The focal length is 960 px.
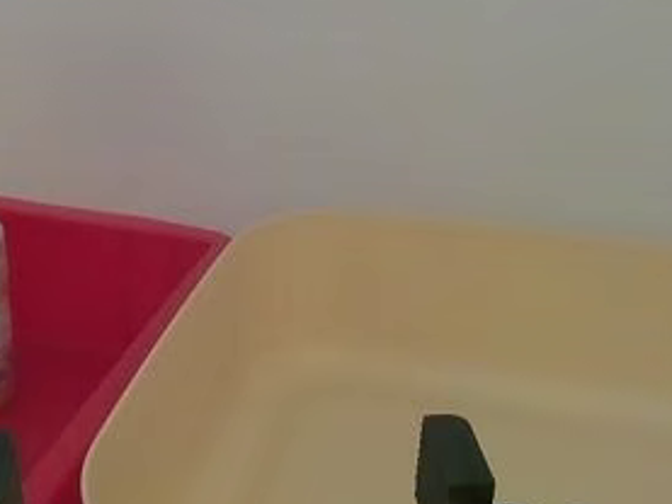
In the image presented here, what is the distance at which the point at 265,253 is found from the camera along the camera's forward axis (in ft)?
1.407

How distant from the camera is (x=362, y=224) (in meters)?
0.437

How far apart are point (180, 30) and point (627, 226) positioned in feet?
0.749

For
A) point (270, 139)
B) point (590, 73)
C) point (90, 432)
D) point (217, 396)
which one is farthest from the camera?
point (270, 139)

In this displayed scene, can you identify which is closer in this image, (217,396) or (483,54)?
(217,396)

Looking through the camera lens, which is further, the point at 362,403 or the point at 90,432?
the point at 362,403

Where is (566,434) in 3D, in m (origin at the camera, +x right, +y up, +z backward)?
(0.095, -0.077, -0.425)

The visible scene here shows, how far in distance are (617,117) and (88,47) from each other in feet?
0.839

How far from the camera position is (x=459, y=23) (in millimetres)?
435

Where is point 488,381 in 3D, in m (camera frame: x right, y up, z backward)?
(0.067, -0.059, -0.451)

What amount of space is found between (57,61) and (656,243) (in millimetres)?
302

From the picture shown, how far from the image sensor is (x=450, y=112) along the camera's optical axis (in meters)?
0.455

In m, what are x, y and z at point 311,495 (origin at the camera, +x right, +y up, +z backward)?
(-0.011, -0.097, -0.383)

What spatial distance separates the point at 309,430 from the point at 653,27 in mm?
220

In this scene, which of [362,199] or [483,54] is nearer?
[483,54]

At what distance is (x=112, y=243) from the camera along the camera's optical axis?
42.9cm

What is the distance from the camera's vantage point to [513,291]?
1.435 ft

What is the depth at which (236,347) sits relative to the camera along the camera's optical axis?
413 millimetres

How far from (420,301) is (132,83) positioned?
18.5 centimetres

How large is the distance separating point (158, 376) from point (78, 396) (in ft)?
0.387

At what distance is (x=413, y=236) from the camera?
1.431 feet

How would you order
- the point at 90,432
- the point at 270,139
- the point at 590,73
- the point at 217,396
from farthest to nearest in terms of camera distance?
the point at 270,139 > the point at 590,73 > the point at 217,396 > the point at 90,432

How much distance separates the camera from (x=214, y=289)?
0.372m
